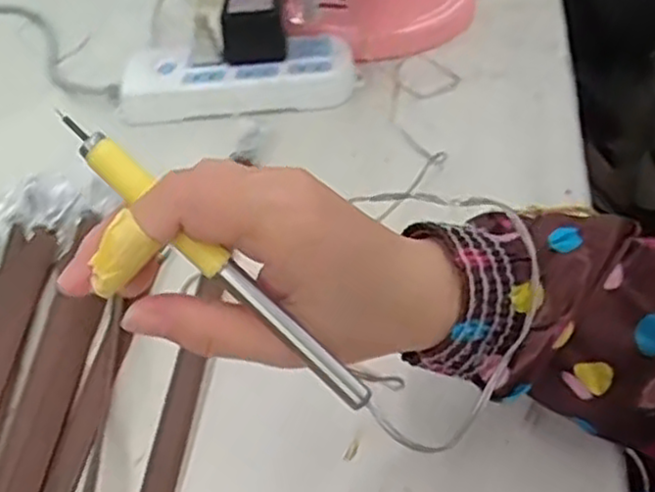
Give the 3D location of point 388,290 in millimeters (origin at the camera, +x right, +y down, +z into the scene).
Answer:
(21, 16, 261)

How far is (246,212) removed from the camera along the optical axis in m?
0.232

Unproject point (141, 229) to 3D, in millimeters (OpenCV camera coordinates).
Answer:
(-57, -5, 226)

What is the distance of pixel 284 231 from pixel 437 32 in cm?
44.9

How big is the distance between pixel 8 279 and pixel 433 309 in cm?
30.1

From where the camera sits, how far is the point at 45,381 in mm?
406

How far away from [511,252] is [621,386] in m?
0.075

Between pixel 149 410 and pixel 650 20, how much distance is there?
3.019 feet

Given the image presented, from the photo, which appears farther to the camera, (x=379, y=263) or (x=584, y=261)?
(x=584, y=261)

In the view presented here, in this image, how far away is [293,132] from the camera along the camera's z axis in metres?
0.550

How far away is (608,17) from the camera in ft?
3.349

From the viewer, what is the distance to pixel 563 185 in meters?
0.488

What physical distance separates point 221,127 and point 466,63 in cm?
20.4

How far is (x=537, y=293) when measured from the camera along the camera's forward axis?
28.7 centimetres

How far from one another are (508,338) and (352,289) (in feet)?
0.238

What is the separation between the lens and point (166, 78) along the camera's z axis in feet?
1.932

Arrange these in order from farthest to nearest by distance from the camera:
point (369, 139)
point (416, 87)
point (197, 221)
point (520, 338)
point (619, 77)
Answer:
point (619, 77)
point (416, 87)
point (369, 139)
point (520, 338)
point (197, 221)

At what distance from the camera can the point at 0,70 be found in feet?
2.143

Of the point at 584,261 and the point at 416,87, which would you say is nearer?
the point at 584,261

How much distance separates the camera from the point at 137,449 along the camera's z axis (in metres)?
0.374

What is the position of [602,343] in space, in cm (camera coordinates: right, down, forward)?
(11.2, 4.0, 30.1)

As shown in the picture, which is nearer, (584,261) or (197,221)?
(197,221)

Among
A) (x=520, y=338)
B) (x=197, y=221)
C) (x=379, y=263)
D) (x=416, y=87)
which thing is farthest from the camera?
(x=416, y=87)
